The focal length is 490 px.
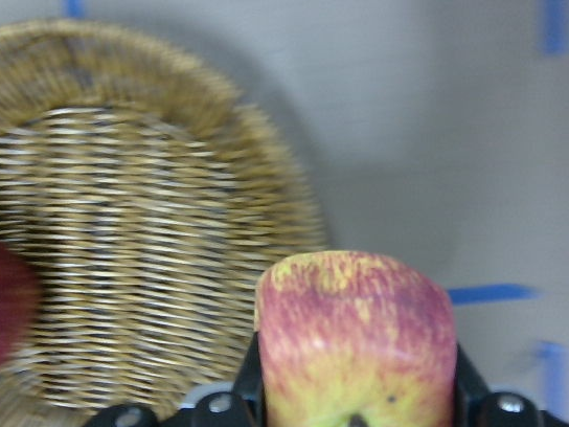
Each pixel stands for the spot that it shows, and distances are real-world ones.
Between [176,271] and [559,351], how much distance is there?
215 millimetres

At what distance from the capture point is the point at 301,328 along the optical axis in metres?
0.134

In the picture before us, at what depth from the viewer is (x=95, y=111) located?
25.2 cm

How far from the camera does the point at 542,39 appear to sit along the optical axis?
229mm

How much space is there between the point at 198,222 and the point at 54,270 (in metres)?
0.084

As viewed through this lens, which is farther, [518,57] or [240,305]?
[240,305]

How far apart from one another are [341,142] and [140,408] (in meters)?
0.174

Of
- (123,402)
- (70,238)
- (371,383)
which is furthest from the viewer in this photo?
(123,402)

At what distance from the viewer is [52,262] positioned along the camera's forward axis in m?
0.274

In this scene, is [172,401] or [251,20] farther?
[172,401]

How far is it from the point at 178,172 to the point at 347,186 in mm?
90

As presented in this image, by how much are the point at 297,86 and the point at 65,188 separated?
0.445ft

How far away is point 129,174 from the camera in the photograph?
26.3 cm

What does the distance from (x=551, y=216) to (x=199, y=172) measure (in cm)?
18.6

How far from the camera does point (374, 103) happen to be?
0.805 feet

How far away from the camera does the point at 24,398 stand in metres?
0.285

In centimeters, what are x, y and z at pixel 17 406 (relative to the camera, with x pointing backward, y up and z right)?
(-28.4, -10.8, -14.9)

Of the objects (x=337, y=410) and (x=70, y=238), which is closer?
(x=337, y=410)

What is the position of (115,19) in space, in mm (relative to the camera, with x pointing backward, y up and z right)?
(-250, 99, -86)

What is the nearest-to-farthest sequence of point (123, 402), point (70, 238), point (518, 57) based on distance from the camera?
point (518, 57), point (70, 238), point (123, 402)

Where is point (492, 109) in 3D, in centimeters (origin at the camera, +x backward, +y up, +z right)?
(-23.9, 5.2, 10.4)

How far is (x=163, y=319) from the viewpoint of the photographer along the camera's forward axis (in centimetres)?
27.8

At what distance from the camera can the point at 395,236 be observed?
0.852 feet
